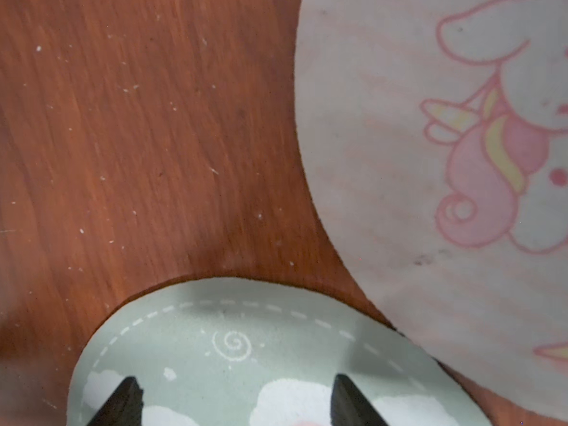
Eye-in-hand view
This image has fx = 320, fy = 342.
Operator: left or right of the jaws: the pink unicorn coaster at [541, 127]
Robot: right
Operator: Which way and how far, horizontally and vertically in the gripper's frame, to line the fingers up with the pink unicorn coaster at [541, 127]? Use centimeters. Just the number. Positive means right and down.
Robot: (7.2, -7.0)
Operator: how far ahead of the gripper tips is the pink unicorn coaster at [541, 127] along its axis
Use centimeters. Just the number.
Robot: 1.6
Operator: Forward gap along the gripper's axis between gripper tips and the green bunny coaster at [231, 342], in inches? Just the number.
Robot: 0.9
